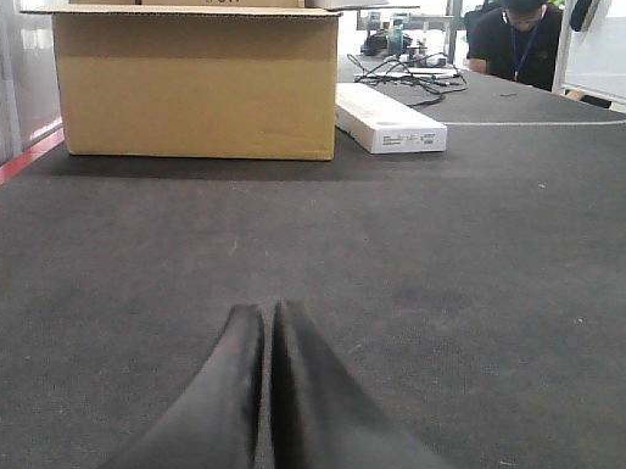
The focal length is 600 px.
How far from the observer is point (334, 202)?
797mm

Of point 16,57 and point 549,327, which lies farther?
point 16,57

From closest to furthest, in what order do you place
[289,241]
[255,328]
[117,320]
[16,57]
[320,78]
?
[255,328] < [117,320] < [289,241] < [320,78] < [16,57]

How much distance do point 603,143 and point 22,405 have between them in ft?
3.66

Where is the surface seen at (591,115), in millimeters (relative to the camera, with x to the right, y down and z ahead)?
(645, -280, 1445)

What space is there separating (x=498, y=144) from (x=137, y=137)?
2.171ft

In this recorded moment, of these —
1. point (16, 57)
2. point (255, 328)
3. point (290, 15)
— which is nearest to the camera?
point (255, 328)

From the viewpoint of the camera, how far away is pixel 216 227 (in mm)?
699

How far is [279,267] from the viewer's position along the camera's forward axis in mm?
603

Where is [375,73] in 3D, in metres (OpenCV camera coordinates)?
(0.221, -0.570, 2.119)

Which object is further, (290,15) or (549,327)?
(290,15)

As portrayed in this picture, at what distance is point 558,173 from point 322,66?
1.328ft

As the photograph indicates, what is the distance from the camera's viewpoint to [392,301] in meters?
0.55

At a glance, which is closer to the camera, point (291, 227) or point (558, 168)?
point (291, 227)

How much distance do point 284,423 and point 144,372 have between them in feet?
1.18

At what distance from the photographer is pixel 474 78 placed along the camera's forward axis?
2.10 m

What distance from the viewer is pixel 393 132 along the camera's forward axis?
1.05 metres

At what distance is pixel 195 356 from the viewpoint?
1.481ft

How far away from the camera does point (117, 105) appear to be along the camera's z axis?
93.8 cm

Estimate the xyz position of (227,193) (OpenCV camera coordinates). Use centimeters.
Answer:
(-11.9, -5.7, 82.2)

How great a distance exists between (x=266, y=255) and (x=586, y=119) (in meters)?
1.05

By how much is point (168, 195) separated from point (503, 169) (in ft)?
1.74

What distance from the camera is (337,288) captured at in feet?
1.85
